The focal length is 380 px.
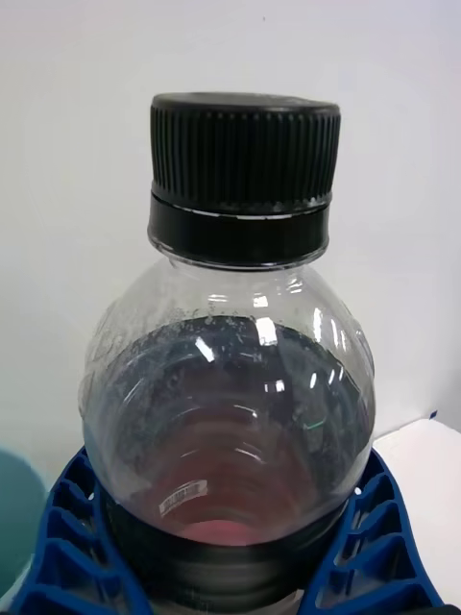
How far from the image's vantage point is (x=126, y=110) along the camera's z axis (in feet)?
0.973

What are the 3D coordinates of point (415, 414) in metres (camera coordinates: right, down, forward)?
(0.416, 0.234, 0.837)

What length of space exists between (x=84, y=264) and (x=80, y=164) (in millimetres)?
80

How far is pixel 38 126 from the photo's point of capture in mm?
269

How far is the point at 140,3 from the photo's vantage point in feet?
0.915

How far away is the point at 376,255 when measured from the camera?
1.787ft

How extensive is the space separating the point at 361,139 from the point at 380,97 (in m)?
0.053

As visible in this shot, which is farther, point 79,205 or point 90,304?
point 90,304

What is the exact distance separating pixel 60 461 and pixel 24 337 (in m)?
0.140

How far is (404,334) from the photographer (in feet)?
2.226

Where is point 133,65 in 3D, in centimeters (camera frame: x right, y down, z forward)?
(-7.4, -18.9, 28.9)

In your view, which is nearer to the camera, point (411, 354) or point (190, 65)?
point (190, 65)

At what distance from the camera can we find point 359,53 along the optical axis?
1.323 feet

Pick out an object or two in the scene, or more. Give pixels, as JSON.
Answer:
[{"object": "black cap", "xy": [245, 154]}]

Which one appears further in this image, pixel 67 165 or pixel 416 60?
pixel 416 60

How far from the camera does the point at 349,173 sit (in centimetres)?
45.6

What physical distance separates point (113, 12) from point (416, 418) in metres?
0.899

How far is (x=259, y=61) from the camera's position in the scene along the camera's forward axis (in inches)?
13.56
